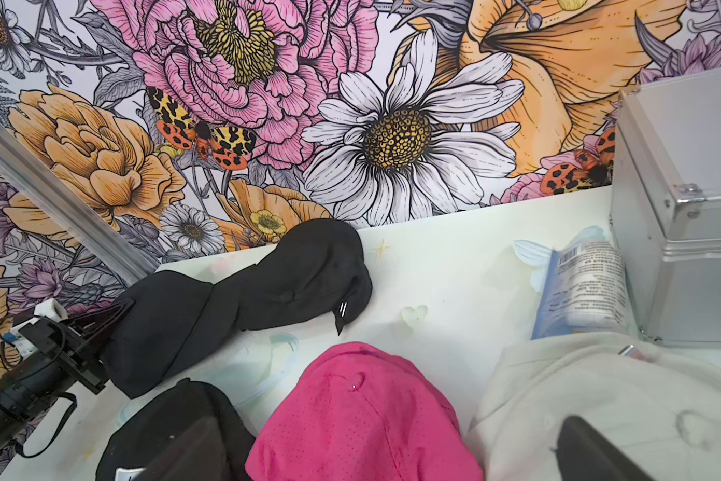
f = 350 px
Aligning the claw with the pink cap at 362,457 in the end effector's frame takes 21 millimetres to the left and 159 millimetres down.
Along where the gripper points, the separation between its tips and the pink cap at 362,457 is 93 millimetres.
